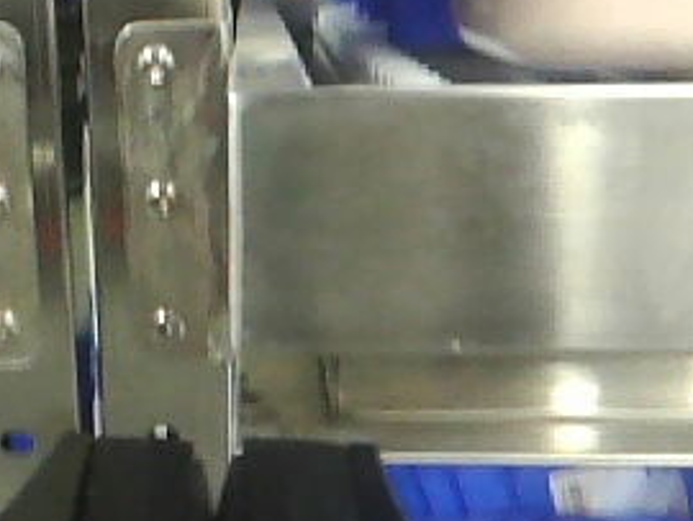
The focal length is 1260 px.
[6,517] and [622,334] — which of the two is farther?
[622,334]

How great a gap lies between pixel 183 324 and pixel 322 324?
88 millimetres

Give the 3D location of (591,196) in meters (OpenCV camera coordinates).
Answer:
(0.058, -0.015, 0.314)

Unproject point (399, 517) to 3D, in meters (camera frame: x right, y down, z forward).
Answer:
(0.004, 0.020, 0.101)

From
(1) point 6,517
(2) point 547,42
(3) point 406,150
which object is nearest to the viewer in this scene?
(1) point 6,517

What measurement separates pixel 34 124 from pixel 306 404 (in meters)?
0.13

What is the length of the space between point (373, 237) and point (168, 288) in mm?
103

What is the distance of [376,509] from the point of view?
101mm

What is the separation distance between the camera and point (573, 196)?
31.4cm

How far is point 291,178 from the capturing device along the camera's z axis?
1.055ft

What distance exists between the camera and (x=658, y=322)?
32.3 cm

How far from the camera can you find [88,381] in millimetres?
438

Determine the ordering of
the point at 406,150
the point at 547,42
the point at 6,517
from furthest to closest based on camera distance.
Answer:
the point at 547,42
the point at 406,150
the point at 6,517

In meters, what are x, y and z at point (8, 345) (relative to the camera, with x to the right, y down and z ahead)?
(-0.119, 0.030, 0.436)

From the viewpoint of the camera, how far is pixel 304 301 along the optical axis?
32.7cm

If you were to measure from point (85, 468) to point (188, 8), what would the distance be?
31.3 centimetres

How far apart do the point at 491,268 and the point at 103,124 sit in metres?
0.15

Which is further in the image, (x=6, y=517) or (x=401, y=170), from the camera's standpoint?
(x=401, y=170)

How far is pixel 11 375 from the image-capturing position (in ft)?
1.45

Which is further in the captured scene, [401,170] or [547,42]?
[547,42]

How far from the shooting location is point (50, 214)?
0.42 m

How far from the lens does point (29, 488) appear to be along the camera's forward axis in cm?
10.1

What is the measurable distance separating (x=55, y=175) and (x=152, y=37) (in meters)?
0.07
